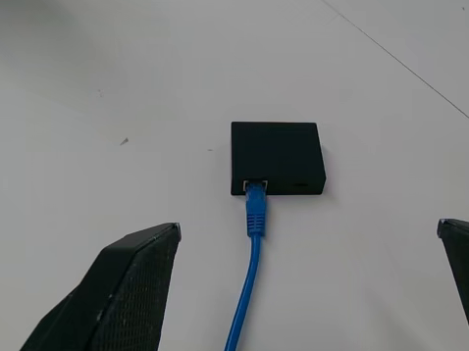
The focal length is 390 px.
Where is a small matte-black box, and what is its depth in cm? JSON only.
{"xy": [280, 154], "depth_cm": 22.1}
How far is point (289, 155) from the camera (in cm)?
22.1
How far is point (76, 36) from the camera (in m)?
0.29
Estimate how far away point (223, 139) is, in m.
0.24
